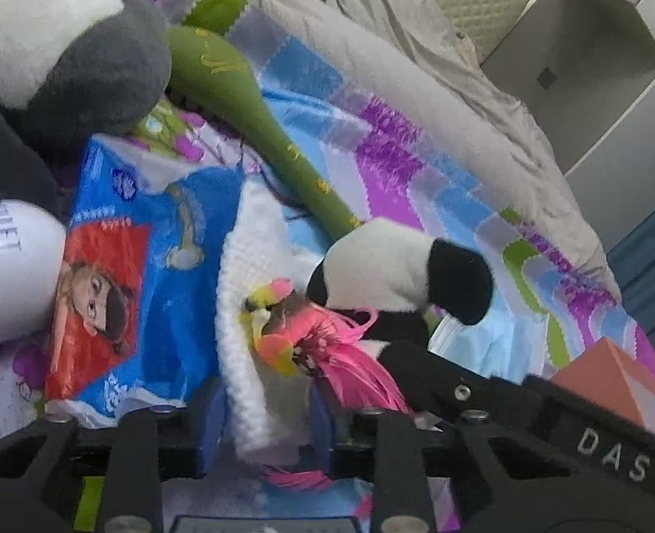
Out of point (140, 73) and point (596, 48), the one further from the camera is point (596, 48).
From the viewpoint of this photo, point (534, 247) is 63.4 centimeters away.
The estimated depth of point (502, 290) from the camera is 52.4 centimeters.
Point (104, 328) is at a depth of 16.4 centimeters.
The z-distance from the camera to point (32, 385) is 16.5 centimeters.
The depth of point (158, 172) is 21.5 centimeters.
